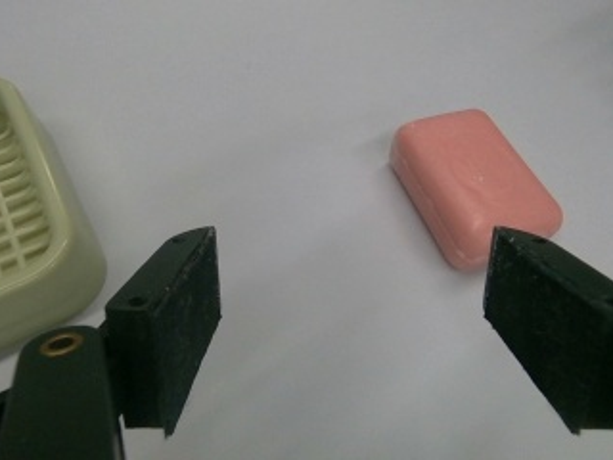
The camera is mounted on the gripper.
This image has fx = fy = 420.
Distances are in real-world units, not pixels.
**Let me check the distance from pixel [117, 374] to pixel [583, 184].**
0.249m

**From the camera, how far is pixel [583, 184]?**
0.229m

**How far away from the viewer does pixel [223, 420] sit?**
0.155m

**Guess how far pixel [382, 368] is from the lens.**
0.169m

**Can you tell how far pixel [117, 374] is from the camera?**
0.069m

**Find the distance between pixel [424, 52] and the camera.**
0.281m

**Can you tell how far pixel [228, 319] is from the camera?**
0.176m

